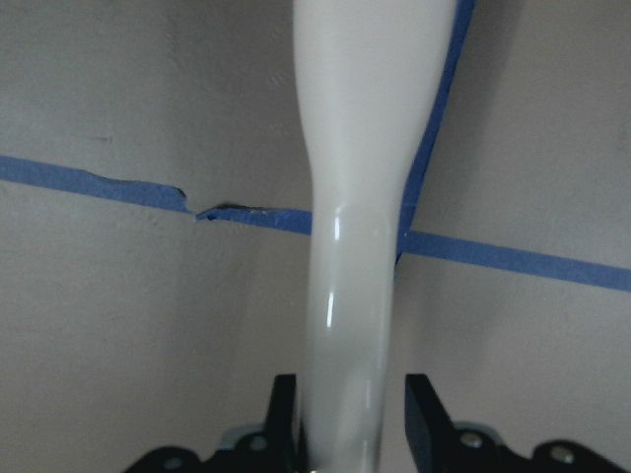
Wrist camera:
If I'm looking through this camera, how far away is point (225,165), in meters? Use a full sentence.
The camera sees point (225,165) at a depth of 0.173 m.
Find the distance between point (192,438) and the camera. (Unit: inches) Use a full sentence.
The camera is separated from point (192,438) by 9.0 in.
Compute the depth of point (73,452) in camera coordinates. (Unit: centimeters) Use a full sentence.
Point (73,452) is at a depth of 23.4 cm.
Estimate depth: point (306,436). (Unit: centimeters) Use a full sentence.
From the viewpoint of this photo, point (306,436) is 12.5 cm away.
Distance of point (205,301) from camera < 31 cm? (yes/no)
Yes.
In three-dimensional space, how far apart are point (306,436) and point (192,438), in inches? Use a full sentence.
Point (306,436) and point (192,438) sit about 5.1 in from each other.
